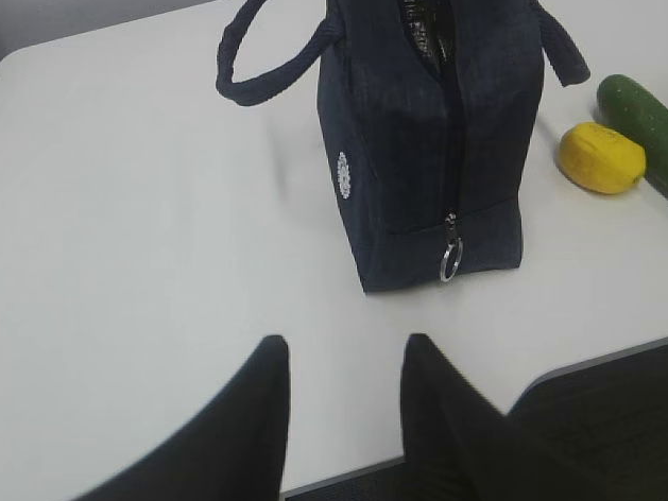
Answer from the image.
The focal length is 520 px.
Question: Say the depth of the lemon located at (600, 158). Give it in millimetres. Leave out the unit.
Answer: 441

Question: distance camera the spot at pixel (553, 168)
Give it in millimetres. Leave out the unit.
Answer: 476

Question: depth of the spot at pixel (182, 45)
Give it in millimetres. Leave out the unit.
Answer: 658

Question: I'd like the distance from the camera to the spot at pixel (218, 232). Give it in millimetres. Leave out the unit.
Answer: 473

